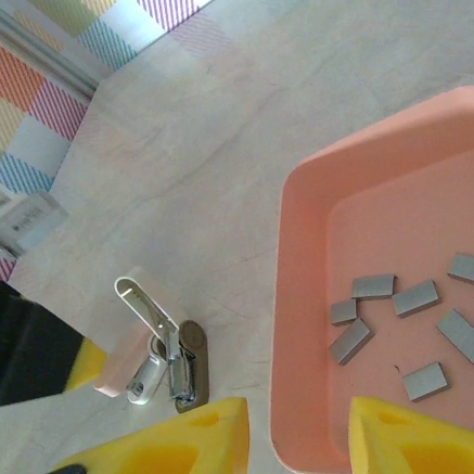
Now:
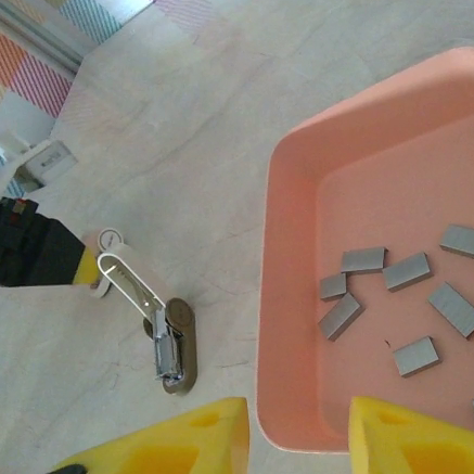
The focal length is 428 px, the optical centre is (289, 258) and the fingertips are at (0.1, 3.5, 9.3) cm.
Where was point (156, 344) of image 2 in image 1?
[169, 366]
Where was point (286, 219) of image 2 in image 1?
[299, 246]
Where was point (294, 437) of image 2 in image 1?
[306, 460]
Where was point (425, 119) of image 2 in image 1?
[433, 151]
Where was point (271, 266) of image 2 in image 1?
[284, 291]
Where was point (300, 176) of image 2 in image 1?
[312, 203]
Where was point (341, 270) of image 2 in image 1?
[351, 296]
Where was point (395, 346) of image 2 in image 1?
[404, 371]
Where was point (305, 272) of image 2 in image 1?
[316, 297]
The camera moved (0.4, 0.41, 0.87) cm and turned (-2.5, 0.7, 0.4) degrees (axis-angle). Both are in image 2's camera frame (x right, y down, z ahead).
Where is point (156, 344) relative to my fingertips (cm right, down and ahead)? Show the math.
In image 1: (169, 366)
Lens distortion: small
With the camera's turn undone = (169, 366) rotated by (2.5, -0.7, -0.4) degrees = (165, 348)
Shift in x = 165 - 156 = 9 px, too small to triangulate
Estimated depth ≈ 30.2 cm
Right of the camera = (x - centre x) × depth / focal length = (156 - 289) × 30.2 / 428 = -9.4 cm
Down from the camera = (y - centre y) × depth / focal length = (344 - 258) × 30.2 / 428 = 6.1 cm
Offset = (right, down, depth) - fingertips = (-9.4, 6.1, 30.2) - (0.1, 3.5, 9.3) = (-9.5, 2.6, 20.9) cm
If I closed now, would that point be between the fingertips? no
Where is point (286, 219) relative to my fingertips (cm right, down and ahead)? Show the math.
In image 1: (299, 246)
Lens distortion: small
With the camera's turn undone = (299, 246) rotated by (2.5, -0.7, -0.4) degrees = (294, 227)
Shift in x = 294 - 286 = 8 px, too small to triangulate
Estimated depth ≈ 25.3 cm
Right of the camera = (x - centre x) × depth / focal length = (286 - 289) × 25.3 / 428 = -0.2 cm
Down from the camera = (y - centre y) × depth / focal length = (219 - 258) × 25.3 / 428 = -2.3 cm
Offset = (right, down, depth) - fingertips = (-0.2, -2.3, 25.3) - (0.1, 3.5, 9.3) = (-0.3, -5.8, 16.0) cm
If I closed now, would that point be between the fingertips? no
